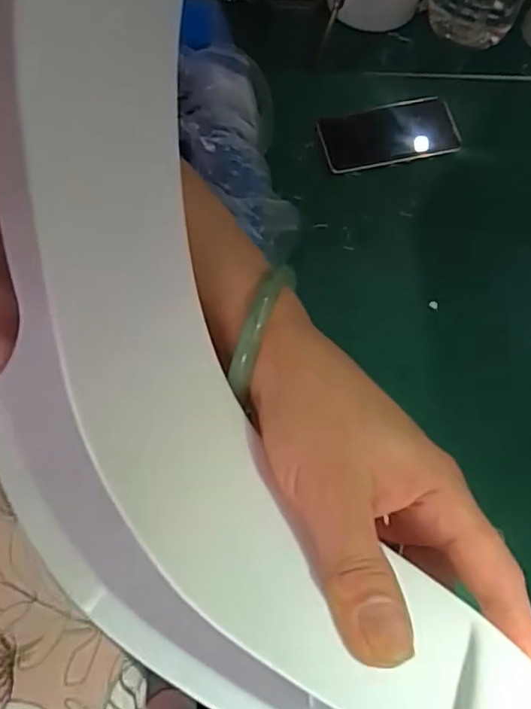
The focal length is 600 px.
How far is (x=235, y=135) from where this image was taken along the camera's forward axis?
1.835 ft

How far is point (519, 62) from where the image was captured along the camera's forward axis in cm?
72.2

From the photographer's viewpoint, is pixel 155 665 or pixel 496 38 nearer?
pixel 155 665

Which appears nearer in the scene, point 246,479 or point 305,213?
point 246,479

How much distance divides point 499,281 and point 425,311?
8.6 centimetres

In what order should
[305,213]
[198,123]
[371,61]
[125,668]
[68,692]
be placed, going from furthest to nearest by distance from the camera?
[371,61] → [305,213] → [198,123] → [125,668] → [68,692]

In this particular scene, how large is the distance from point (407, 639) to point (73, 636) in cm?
11.4

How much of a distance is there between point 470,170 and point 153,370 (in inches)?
21.31

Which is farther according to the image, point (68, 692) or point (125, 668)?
point (125, 668)

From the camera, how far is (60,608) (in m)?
0.218

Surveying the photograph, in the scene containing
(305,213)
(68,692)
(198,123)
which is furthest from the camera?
(305,213)

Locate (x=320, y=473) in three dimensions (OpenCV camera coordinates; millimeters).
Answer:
(20, 41, 216)

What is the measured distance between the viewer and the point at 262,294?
0.865ft

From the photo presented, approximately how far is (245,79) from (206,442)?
1.513 ft

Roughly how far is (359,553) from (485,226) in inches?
20.39

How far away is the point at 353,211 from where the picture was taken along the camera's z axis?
65.2 centimetres

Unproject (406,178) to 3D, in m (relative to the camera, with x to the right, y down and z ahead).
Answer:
(0.160, -0.202, 0.660)

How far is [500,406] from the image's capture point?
23.82 inches

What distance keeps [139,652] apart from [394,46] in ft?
2.439

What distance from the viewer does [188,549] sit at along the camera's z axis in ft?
0.801

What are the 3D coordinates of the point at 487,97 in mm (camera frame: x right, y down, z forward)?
(277, -322, 713)

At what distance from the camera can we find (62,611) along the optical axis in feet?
0.717

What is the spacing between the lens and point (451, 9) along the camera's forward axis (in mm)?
694
